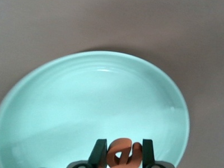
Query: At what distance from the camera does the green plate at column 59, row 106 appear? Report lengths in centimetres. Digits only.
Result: 23.6
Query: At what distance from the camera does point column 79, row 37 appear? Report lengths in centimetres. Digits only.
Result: 21.6
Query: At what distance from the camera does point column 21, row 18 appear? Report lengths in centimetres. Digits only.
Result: 20.5
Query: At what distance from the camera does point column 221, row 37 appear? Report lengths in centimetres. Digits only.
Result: 22.9
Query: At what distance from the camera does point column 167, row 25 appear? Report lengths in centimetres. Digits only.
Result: 21.9
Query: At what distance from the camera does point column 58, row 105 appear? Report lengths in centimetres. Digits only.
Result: 23.6
